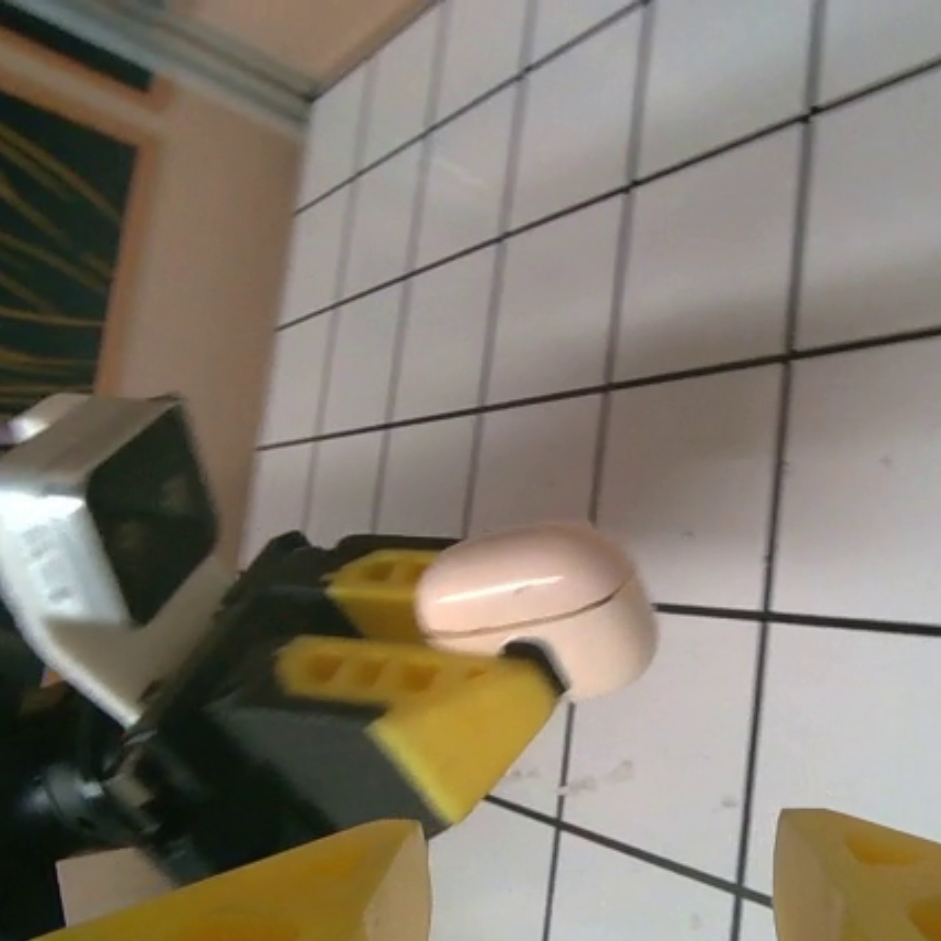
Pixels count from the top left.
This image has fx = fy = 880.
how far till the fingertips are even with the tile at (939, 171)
Roughly 25.9 centimeters.
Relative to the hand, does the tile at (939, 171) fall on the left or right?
The tile at (939, 171)? right.
